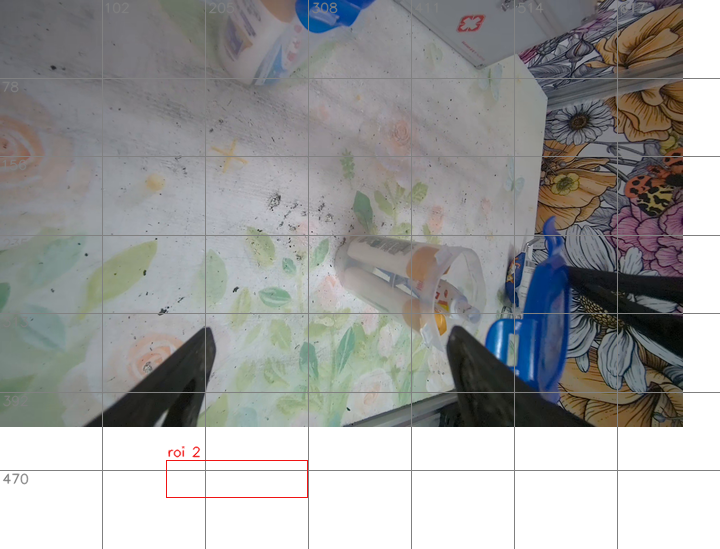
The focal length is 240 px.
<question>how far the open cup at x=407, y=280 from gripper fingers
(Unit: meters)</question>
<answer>0.137 m.</answer>
